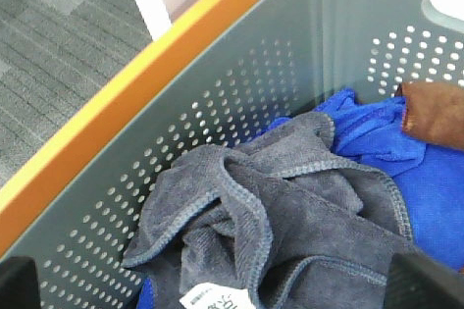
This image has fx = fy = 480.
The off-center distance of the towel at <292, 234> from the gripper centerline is 4 cm to the right.
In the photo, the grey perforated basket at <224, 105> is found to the right of the gripper.
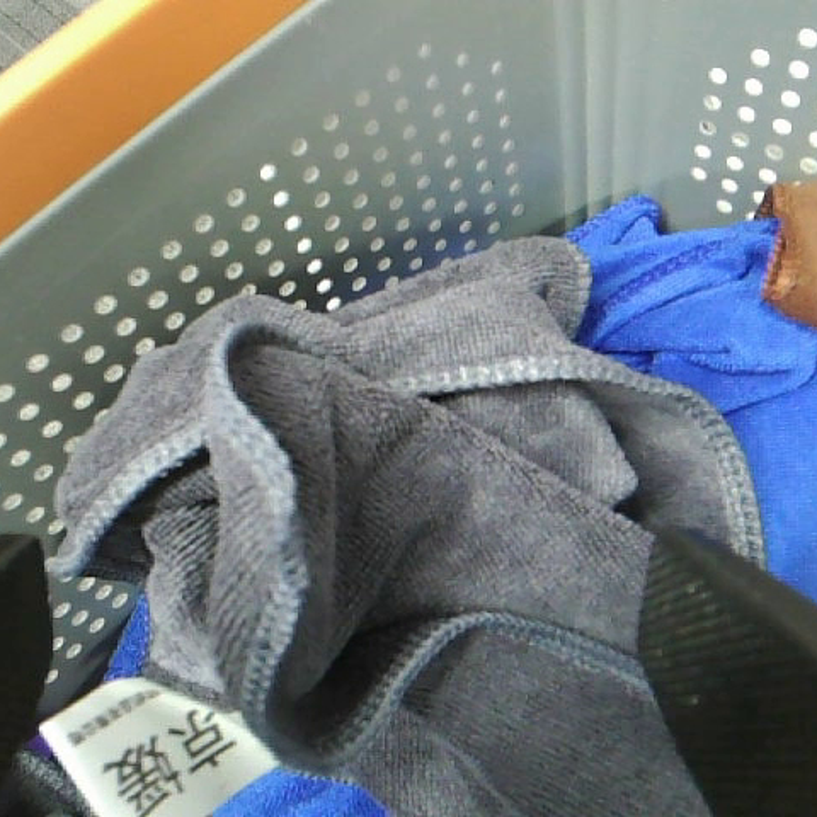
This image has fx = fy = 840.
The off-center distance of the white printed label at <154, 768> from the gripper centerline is 3 cm to the left.
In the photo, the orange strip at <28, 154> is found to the left of the gripper.
